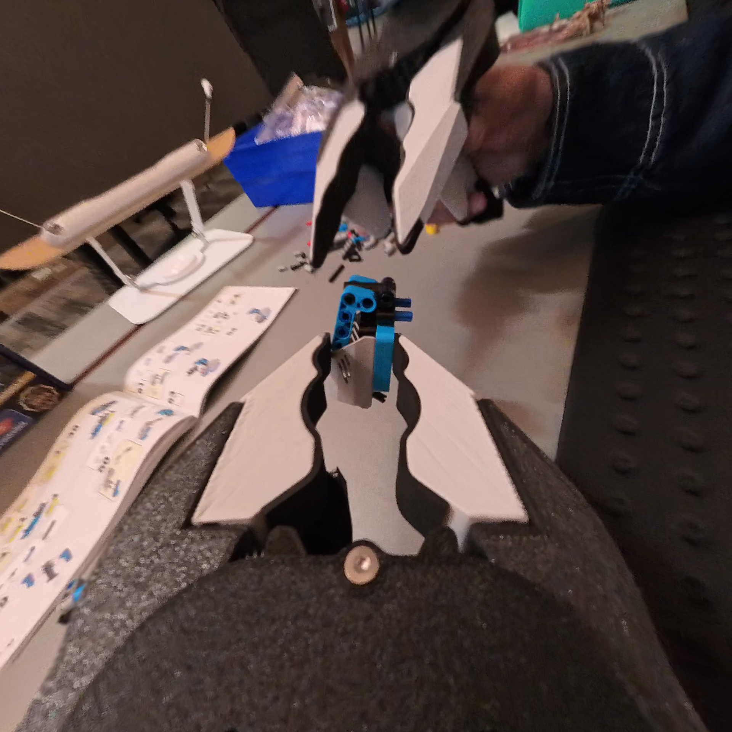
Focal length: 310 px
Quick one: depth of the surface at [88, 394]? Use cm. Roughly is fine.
Around 36 cm
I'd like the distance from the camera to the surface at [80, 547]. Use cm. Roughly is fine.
Around 22 cm
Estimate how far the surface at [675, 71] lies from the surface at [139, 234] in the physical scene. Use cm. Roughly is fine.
Around 383 cm
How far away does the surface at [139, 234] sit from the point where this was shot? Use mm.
Around 2977 mm
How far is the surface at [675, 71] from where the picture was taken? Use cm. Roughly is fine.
Around 19 cm
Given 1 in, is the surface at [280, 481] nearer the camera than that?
No
